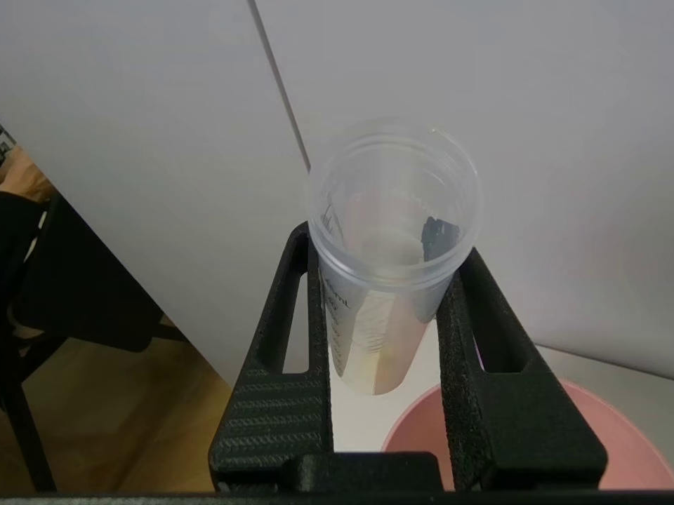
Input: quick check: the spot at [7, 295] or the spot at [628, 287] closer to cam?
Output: the spot at [628, 287]
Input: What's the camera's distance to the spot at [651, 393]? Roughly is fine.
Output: approx. 31 cm
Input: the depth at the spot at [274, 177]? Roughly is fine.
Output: approx. 34 cm
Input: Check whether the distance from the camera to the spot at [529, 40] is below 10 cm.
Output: no
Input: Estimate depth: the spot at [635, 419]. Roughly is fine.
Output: approx. 30 cm
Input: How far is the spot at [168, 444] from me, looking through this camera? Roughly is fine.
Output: approx. 119 cm
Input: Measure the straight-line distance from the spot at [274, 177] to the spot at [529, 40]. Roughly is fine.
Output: approx. 20 cm
